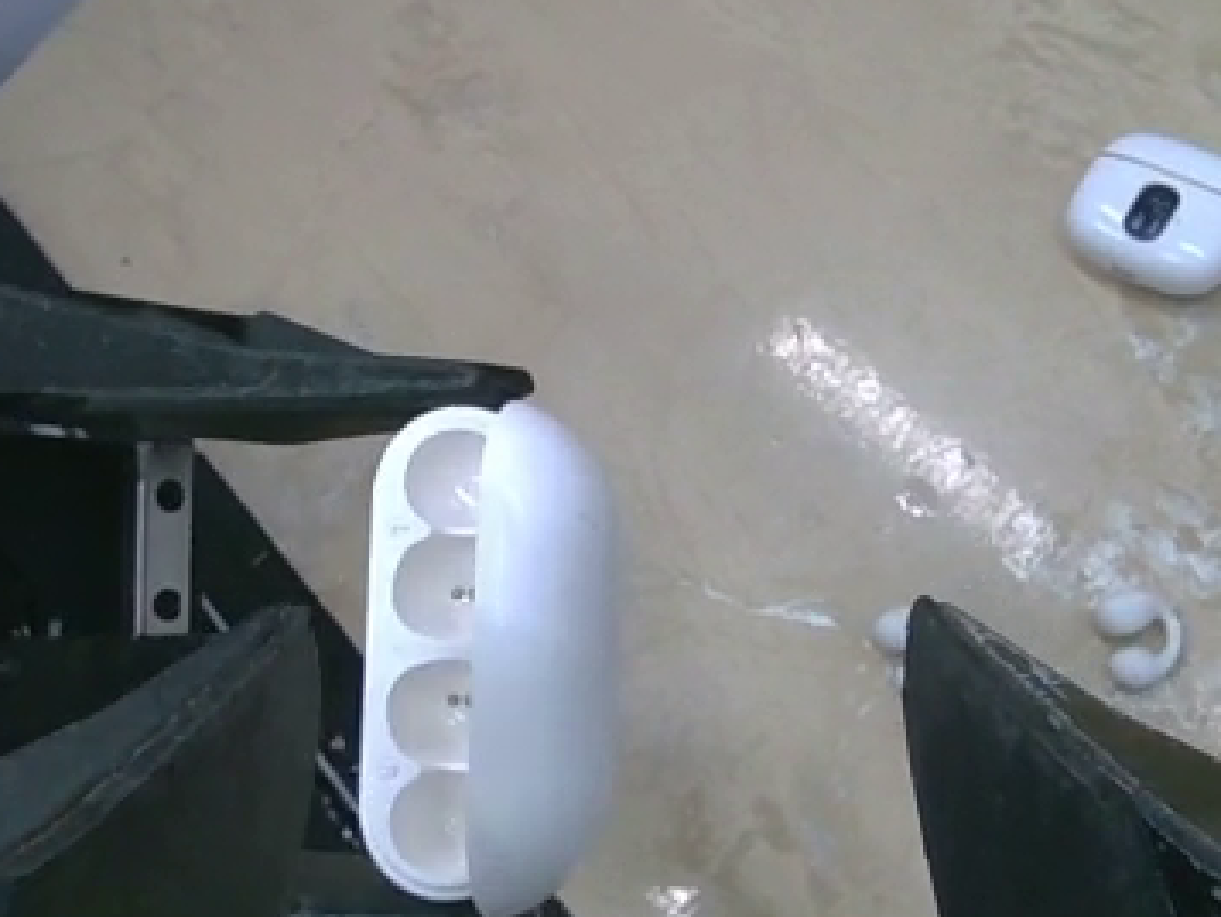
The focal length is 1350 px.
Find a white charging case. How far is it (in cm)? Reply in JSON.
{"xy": [490, 757], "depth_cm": 16.5}
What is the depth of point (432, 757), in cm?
17.9
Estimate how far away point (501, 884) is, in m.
0.17
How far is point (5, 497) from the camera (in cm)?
23.0
